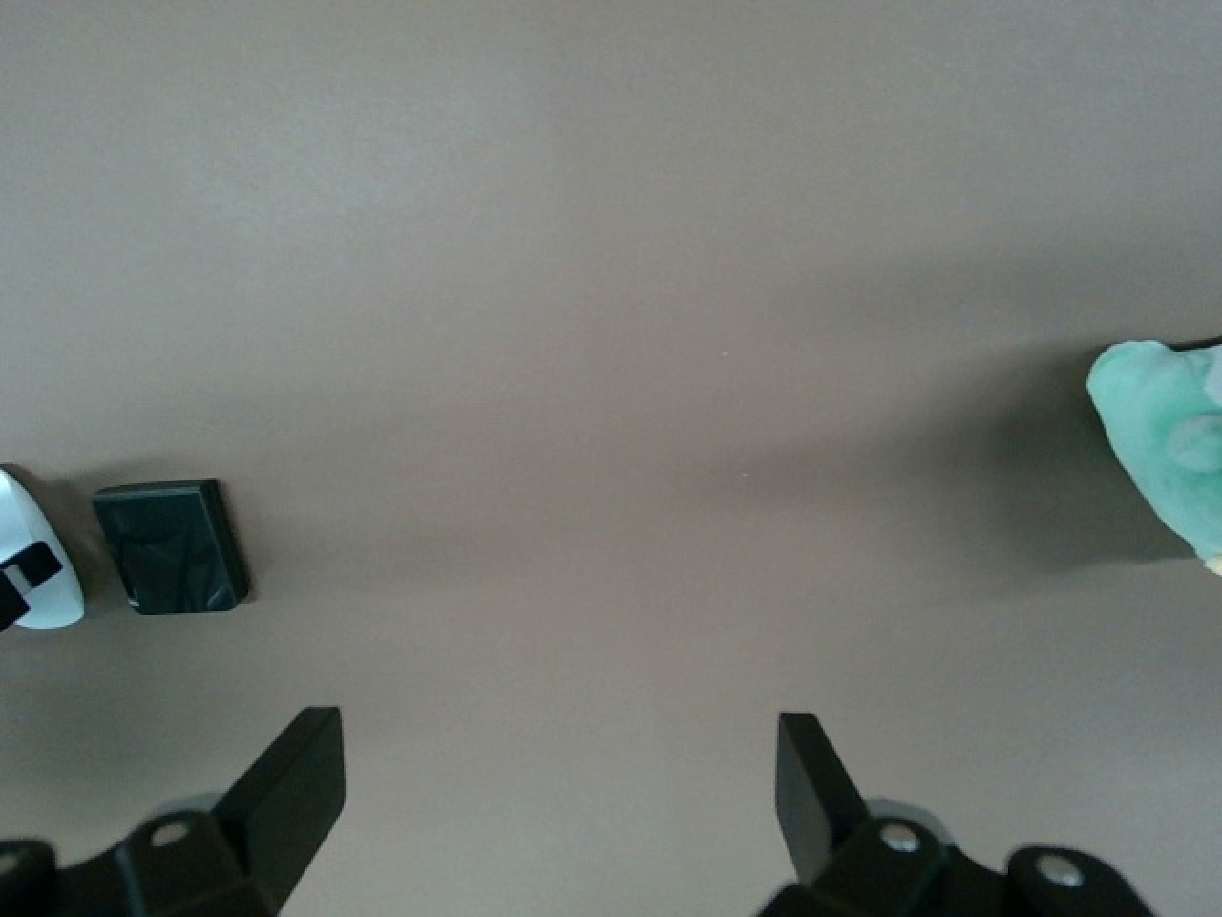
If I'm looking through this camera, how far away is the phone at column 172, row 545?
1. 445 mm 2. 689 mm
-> 1.
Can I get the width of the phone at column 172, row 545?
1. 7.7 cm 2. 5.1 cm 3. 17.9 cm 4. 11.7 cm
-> 1.
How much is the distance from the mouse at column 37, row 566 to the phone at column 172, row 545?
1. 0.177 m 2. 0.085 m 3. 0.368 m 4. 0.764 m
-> 2.
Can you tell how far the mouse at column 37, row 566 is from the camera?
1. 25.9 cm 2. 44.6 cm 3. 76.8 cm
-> 2.
